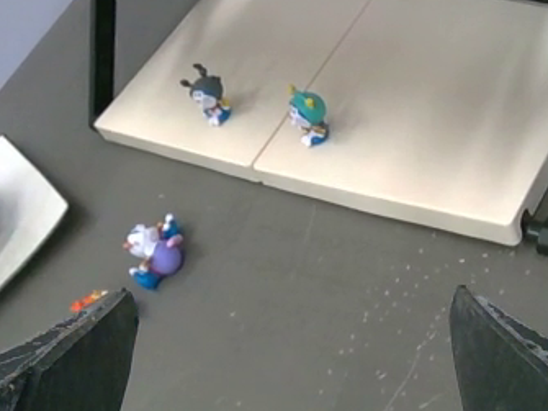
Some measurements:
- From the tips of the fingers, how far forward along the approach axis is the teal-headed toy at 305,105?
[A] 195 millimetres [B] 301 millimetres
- [B] 301 millimetres
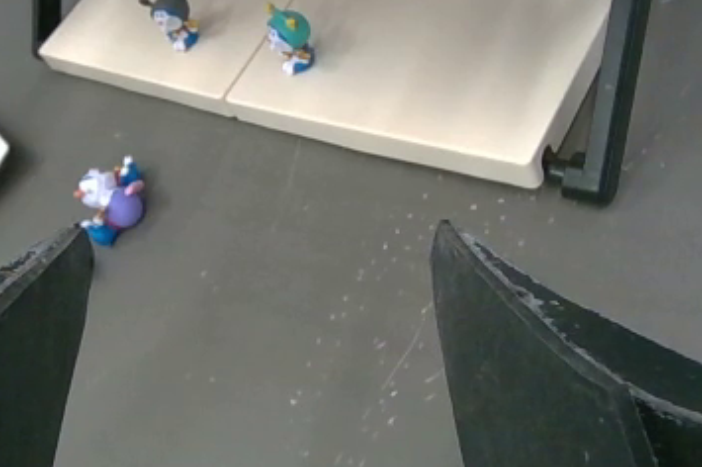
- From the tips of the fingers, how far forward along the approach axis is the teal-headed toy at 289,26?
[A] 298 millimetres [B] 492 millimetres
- [A] 298 millimetres
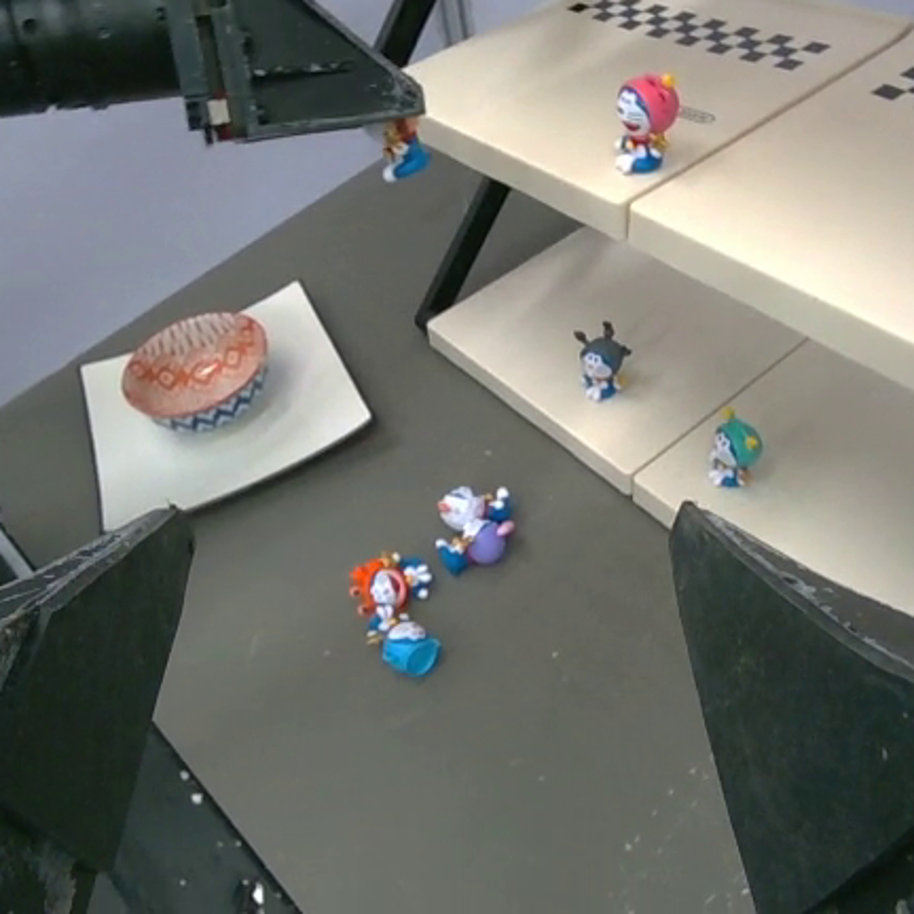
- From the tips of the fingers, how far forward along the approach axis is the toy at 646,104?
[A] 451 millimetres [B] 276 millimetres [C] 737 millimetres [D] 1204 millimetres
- [B] 276 millimetres
